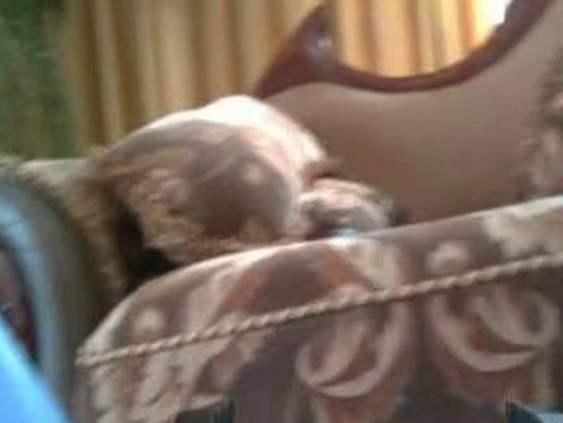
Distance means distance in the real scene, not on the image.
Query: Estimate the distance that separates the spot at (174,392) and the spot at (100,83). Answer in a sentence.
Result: I'd say 2.11 metres.
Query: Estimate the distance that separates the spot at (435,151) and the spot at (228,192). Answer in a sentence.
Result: I'd say 0.72 metres.
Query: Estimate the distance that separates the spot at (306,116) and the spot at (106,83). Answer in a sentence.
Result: I'd say 1.33 metres.
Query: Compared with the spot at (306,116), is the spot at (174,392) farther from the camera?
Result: No.
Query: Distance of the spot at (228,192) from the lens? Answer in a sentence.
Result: The camera is 0.91 metres from the spot at (228,192).
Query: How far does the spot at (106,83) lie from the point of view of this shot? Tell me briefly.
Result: Maybe 2.62 metres.
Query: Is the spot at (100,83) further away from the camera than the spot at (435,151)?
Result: Yes.
